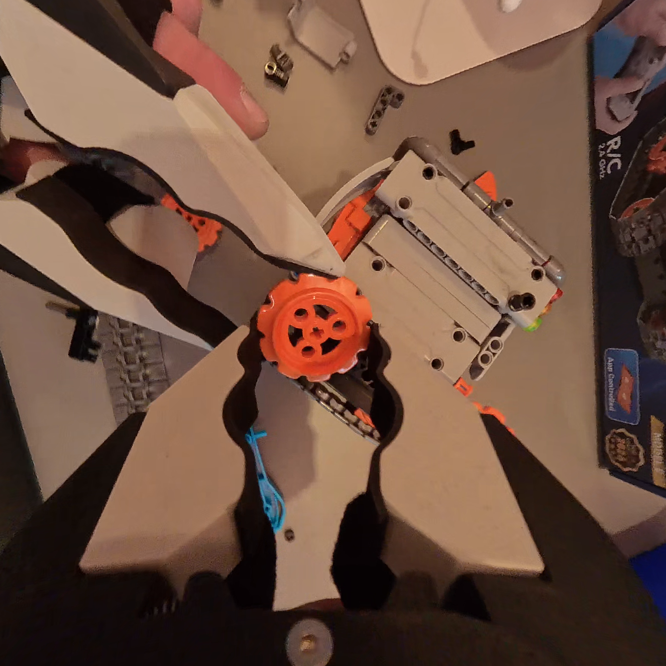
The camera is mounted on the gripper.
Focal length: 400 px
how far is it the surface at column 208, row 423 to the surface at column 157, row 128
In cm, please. approx 7.5 cm
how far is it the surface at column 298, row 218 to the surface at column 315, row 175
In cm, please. approx 17.8 cm
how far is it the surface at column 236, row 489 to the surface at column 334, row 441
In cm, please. approx 22.3 cm
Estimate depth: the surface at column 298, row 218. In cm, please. About 12.0 cm.
